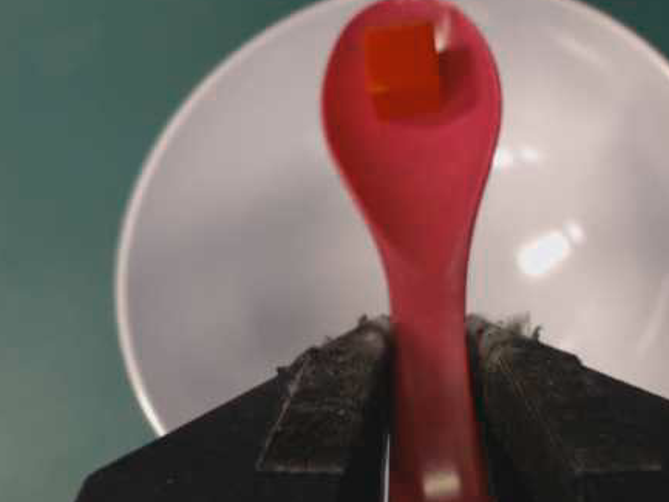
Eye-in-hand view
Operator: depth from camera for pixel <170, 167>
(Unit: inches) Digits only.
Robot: 10.7
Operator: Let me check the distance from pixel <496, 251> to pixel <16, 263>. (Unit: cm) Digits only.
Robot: 16.4
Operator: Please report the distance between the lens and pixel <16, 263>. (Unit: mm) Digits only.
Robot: 347
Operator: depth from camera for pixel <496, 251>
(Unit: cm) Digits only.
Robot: 29.7
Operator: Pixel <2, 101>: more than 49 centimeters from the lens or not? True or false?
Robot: False
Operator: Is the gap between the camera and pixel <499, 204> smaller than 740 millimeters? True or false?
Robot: True
